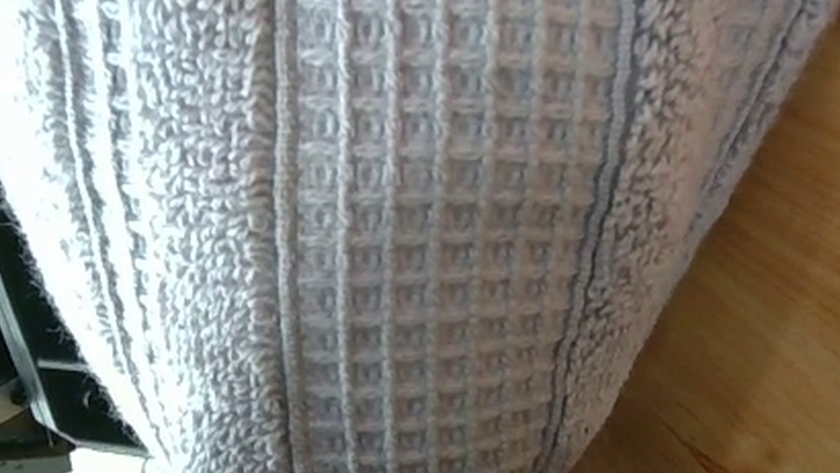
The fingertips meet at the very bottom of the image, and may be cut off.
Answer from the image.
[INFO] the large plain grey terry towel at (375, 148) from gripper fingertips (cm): 8.5
